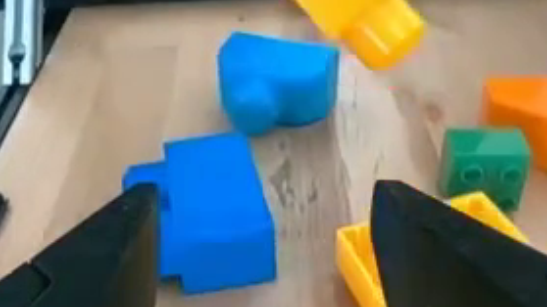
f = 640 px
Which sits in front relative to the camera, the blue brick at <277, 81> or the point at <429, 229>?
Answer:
point at <429, 229>
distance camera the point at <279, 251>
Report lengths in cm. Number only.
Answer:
27.6
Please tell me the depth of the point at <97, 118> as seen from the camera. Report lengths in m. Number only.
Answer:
0.353
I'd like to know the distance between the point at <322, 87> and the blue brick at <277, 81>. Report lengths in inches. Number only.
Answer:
1.0
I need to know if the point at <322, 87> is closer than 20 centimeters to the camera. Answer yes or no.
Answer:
No
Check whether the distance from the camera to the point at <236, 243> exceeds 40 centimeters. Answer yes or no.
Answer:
No
